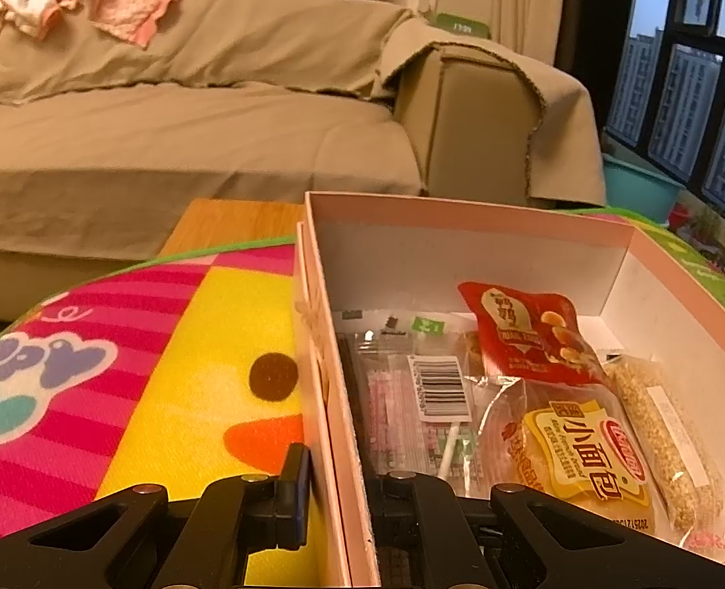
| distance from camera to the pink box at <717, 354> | 179 millimetres |
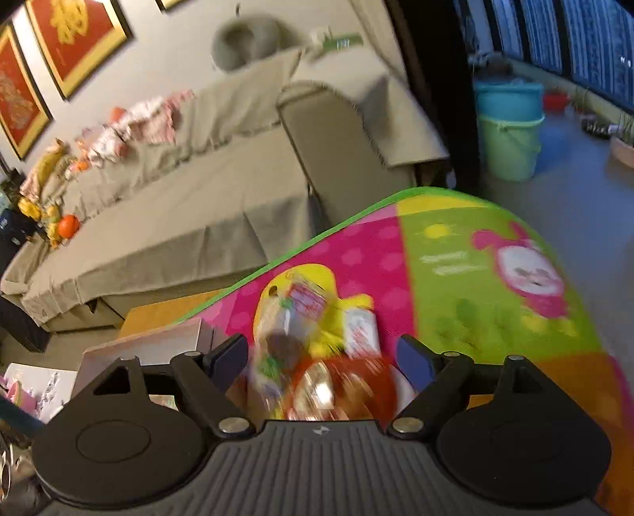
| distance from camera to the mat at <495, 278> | 222 millimetres |
